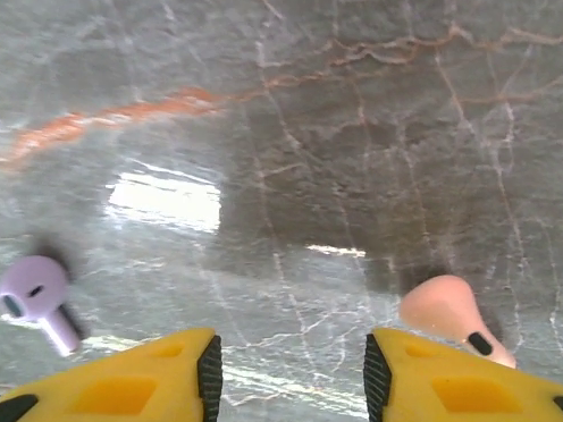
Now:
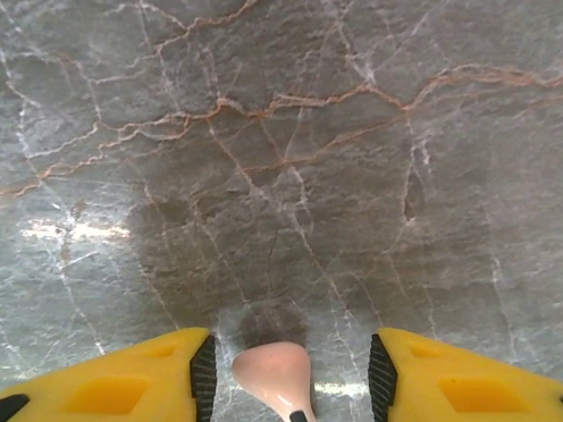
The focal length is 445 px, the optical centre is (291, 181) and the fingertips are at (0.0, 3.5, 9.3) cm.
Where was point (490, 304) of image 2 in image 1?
out of view
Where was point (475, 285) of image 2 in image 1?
out of view
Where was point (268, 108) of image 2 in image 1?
[498, 41]
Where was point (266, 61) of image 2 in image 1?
out of view
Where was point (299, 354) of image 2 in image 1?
[466, 292]
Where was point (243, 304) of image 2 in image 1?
[422, 236]
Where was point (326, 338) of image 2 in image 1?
[494, 284]
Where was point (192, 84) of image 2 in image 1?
[430, 11]
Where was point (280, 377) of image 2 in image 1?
[449, 311]
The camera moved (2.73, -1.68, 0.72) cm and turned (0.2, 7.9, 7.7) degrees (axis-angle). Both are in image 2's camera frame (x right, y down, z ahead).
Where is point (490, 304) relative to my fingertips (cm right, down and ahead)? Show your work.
Match in image 1: out of view, so can't triangulate
Depth ≈ 9.7 cm
Right of the camera = (x − centre x) × depth / focal length = (490 − 291) × 9.7 / 445 = 4.3 cm
Down from the camera = (y − centre y) × depth / focal length = (304 − 181) × 9.7 / 445 = 2.7 cm
From the fingertips = (right, down, depth) − fingertips = (4.3, 2.7, 9.7) − (0.0, 3.5, 9.3) = (4.3, -0.8, 0.4) cm
If I closed now, would that point be between the fingertips? maybe
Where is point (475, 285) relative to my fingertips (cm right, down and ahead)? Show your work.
Match in image 1: out of view, so can't triangulate
Depth ≈ 9.5 cm
Right of the camera = (x − centre x) × depth / focal length = (475 − 291) × 9.5 / 445 = 3.9 cm
Down from the camera = (y − centre y) × depth / focal length = (285 − 181) × 9.5 / 445 = 2.2 cm
From the fingertips = (right, down, depth) − fingertips = (3.9, 2.2, 9.5) − (0.0, 3.5, 9.3) = (3.9, -1.3, 0.2) cm
If I closed now, would that point be between the fingertips? maybe
